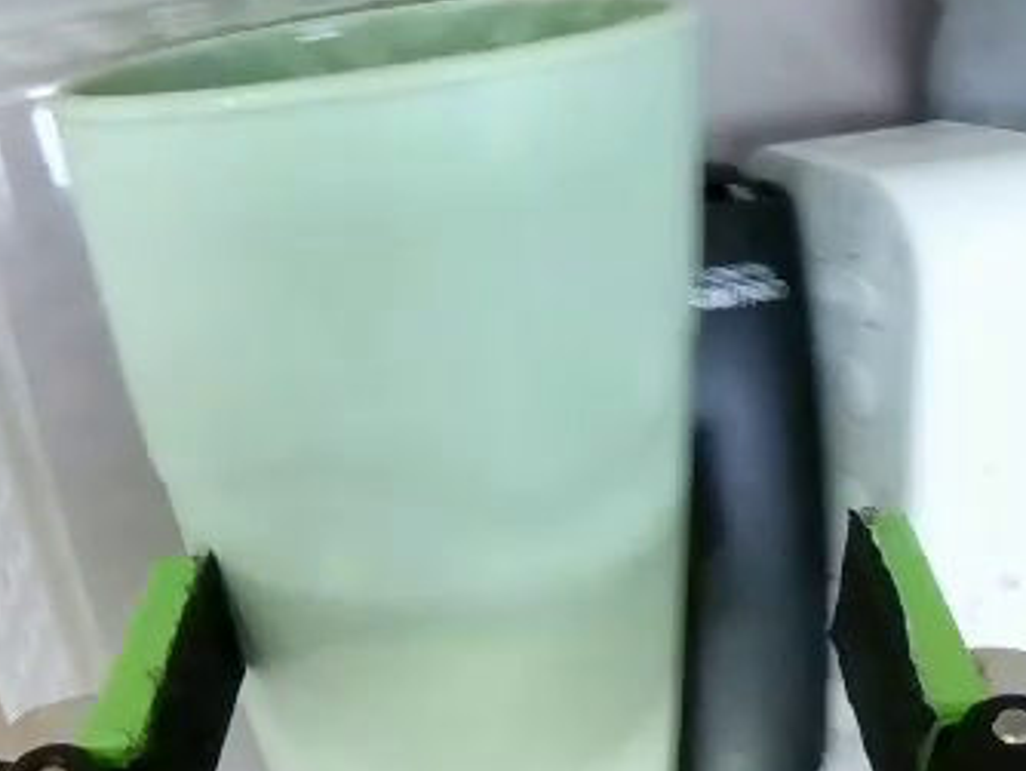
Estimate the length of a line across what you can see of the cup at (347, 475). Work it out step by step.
True span: about 6.4 cm
Edge pixels: (165, 482), (686, 463)
Span in pixels = sqrt((686 - 165)^2 + (482 - 463)^2) = 521 px
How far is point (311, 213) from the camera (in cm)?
10.4
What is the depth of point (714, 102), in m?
0.214
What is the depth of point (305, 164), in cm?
10.1
